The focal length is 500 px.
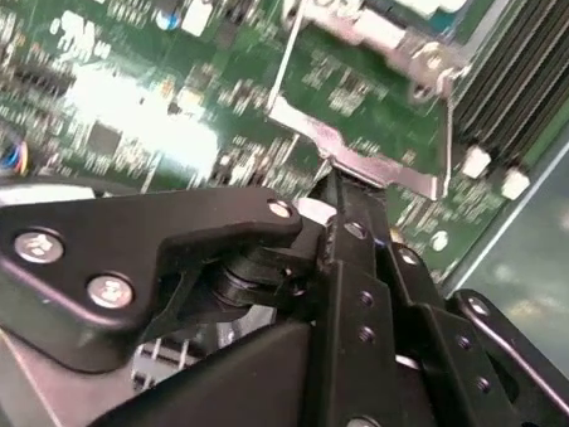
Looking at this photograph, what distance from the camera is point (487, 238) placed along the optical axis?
220mm

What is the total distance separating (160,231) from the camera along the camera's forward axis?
87 millimetres

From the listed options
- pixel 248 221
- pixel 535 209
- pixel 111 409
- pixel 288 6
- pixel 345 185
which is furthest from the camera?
pixel 535 209

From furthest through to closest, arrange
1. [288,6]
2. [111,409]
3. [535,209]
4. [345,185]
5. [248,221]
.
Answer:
[535,209]
[288,6]
[345,185]
[248,221]
[111,409]

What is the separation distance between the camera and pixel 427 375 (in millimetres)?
88

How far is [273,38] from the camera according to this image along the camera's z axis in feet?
0.60

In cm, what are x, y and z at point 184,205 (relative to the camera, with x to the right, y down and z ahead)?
(-1.9, -0.1, 9.8)

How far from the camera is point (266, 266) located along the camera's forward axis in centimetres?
10.8

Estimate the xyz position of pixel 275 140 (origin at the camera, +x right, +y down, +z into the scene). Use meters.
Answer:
(-0.004, -0.029, 0.200)

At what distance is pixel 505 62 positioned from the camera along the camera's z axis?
0.613 feet

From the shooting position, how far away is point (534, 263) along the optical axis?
19.0cm

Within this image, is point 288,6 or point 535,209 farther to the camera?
point 535,209

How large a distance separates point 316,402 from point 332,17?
5.73 inches

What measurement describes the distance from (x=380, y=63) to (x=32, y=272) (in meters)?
0.15

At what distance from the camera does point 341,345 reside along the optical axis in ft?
0.25

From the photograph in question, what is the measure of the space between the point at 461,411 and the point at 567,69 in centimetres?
16.7

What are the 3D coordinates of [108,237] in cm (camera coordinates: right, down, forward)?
(-2.7, 0.4, 7.9)

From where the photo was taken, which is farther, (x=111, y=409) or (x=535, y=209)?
(x=535, y=209)

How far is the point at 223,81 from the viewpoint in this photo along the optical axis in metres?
0.19

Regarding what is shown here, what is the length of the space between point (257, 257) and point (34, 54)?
131 mm

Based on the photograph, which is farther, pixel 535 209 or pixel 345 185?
pixel 535 209

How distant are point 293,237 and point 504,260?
133 millimetres

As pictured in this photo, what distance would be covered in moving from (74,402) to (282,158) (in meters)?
0.15
